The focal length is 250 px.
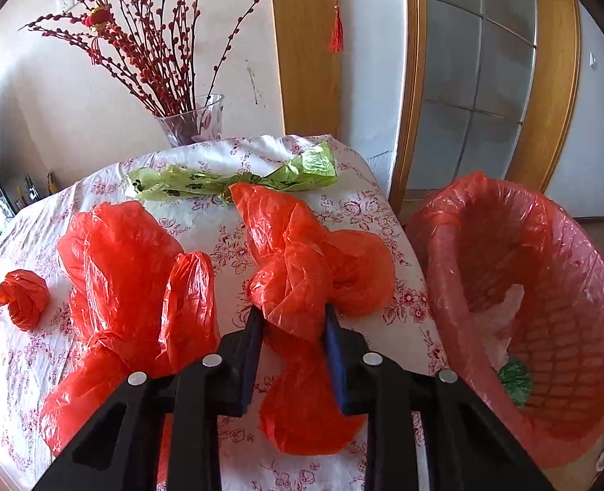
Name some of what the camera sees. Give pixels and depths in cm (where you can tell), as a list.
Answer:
- green bag (232, 181)
- lined bin (449, 245): 15.1 cm
- big crumpled red bag (130, 269): 12.0 cm

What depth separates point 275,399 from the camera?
0.093m

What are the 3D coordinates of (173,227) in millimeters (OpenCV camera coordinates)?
(-110, -16, 196)

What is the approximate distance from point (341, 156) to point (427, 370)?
20.8 centimetres

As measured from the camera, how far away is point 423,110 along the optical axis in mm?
924

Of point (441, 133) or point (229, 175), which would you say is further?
point (441, 133)

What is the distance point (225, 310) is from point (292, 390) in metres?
0.068

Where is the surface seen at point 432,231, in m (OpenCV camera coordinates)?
(0.097, -0.011, 0.170)

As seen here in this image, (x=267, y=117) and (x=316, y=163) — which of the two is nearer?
(x=316, y=163)

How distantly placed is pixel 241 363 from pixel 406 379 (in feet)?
0.176

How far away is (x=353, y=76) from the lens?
57.6cm

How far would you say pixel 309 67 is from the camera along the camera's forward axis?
541mm

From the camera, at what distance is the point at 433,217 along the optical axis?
0.580 ft

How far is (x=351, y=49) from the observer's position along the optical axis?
1.696 ft

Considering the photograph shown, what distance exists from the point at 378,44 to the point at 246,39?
1.147 ft

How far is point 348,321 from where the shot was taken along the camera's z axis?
136mm

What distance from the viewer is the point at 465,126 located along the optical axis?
3.167 ft

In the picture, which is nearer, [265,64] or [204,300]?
[204,300]
